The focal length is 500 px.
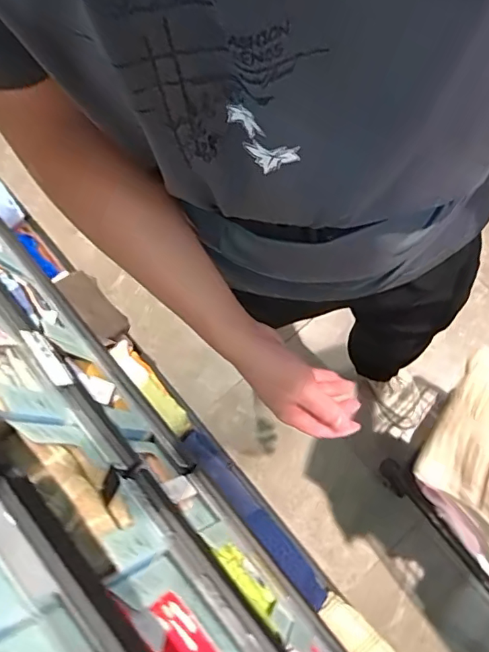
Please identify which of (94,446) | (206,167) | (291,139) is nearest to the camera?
(291,139)

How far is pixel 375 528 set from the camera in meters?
1.23

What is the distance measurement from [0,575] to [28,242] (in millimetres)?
1183

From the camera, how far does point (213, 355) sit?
1482 millimetres

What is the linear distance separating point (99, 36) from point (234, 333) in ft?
0.88

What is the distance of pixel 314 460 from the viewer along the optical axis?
1.31 meters

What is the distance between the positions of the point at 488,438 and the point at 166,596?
0.39m

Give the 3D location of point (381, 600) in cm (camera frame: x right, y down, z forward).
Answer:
(34.6, 68.2, 118.3)

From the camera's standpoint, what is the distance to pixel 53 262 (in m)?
1.46

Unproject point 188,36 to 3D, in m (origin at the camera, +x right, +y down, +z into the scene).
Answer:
(-0.022, -0.130, 0.236)

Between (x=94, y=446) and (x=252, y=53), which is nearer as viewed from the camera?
(x=252, y=53)

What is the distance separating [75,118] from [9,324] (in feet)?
1.40

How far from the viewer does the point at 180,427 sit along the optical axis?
3.712 ft

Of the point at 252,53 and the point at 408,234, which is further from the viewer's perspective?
the point at 408,234

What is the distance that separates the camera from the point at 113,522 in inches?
22.10

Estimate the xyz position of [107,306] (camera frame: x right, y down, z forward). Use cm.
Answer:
(-30.0, -4.2, 122.6)

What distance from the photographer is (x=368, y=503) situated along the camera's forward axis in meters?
1.25

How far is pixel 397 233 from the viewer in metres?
0.42

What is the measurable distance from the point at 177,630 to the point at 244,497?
598mm

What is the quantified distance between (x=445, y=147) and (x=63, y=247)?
141.1cm

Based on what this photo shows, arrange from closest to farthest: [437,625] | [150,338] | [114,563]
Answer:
[114,563] < [437,625] < [150,338]

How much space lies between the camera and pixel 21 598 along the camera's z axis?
366 mm

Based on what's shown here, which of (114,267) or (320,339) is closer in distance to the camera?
(320,339)
